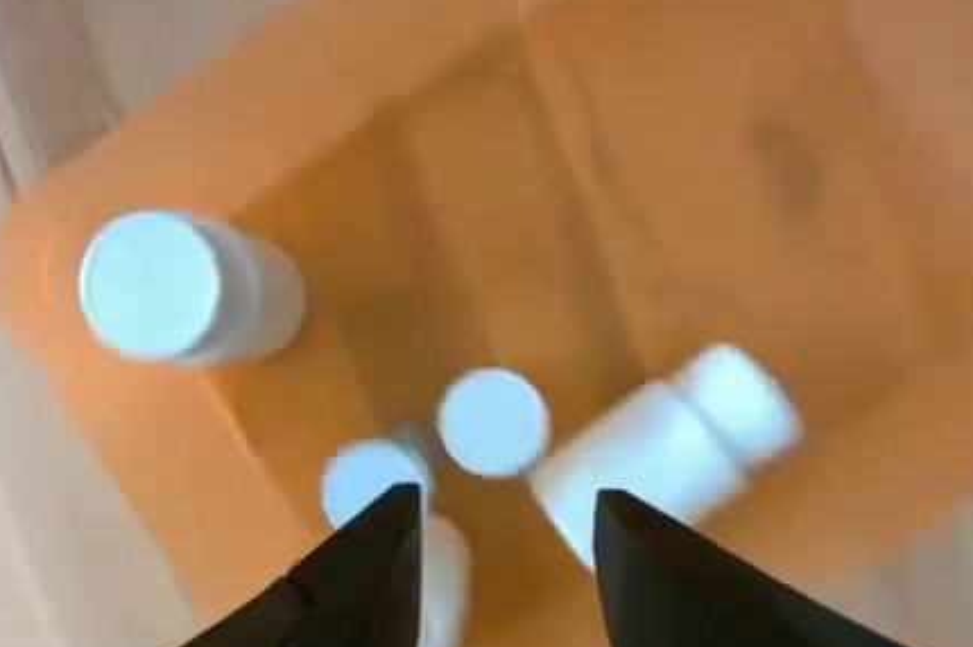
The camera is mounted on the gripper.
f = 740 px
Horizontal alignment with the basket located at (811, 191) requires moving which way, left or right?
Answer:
Right.
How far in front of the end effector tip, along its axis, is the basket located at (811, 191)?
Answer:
136 millimetres.
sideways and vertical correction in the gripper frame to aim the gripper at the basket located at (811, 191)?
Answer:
Right 100 millimetres and up 39 millimetres.
